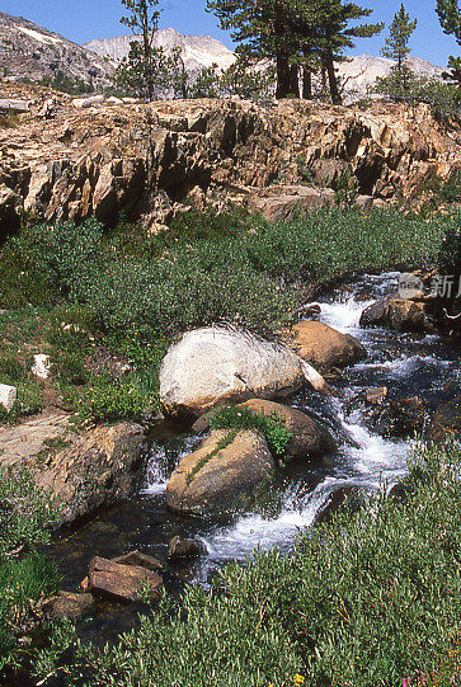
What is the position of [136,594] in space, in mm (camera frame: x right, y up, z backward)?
(-1093, -2930, -7568)

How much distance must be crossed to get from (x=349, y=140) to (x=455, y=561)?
25.4 metres

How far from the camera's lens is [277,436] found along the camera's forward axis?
10719mm

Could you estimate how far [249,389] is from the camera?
12.3 metres

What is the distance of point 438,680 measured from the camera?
418cm

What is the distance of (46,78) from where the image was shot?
30727 mm

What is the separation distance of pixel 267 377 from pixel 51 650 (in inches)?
286

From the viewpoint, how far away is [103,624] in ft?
23.5

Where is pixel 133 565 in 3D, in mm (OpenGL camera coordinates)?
(-1224, -2822, -8216)

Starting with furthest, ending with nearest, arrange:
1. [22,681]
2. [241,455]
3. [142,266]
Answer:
[142,266] → [241,455] → [22,681]

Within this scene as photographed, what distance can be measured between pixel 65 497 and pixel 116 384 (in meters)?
3.28

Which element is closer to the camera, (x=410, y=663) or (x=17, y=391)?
(x=410, y=663)

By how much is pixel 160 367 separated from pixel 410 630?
873 centimetres

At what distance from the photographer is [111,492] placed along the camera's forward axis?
989 centimetres

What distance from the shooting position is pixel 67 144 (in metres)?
19.0

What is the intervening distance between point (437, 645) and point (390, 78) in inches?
1405

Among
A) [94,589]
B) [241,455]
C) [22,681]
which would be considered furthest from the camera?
[241,455]

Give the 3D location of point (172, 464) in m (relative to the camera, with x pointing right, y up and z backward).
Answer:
(-0.99, -2.04, -10.78)

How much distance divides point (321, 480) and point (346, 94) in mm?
37044

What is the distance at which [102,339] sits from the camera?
44.5 feet

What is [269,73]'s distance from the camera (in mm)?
29083

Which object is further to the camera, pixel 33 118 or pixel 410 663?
pixel 33 118
